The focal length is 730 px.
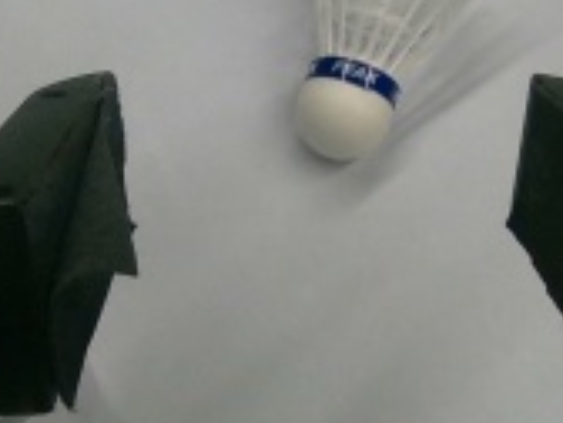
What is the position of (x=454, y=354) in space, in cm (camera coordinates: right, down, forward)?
(4.3, 3.5, 18.3)

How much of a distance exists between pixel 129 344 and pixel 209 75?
0.08m

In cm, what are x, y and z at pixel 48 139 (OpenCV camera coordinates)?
(-2.8, -0.9, 8.6)

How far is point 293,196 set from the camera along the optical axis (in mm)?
198

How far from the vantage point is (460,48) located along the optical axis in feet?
0.74

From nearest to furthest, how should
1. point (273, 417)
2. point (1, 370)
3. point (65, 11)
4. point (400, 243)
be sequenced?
point (1, 370), point (273, 417), point (400, 243), point (65, 11)

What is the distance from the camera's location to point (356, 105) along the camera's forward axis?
7.20 inches

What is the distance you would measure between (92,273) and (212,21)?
0.481ft

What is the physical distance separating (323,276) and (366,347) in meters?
0.02

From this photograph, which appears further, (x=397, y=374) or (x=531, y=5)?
(x=531, y=5)

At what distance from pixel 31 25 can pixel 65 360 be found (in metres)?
0.16

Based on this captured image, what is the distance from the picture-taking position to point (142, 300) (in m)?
0.18

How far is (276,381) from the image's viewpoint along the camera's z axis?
175 mm

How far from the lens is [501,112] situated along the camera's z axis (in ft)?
0.71

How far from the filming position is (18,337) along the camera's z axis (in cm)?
7.9

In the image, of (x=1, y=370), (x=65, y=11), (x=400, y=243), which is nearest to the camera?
(x=1, y=370)

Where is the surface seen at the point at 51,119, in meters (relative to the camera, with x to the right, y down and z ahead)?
(-0.029, -0.012, 0.091)

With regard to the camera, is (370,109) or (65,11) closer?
(370,109)

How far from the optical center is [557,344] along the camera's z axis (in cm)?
18.7

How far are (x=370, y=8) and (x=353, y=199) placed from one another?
0.05m

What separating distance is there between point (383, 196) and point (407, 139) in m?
0.02

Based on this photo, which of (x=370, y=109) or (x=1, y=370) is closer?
(x=1, y=370)

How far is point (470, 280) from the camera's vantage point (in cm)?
19.2
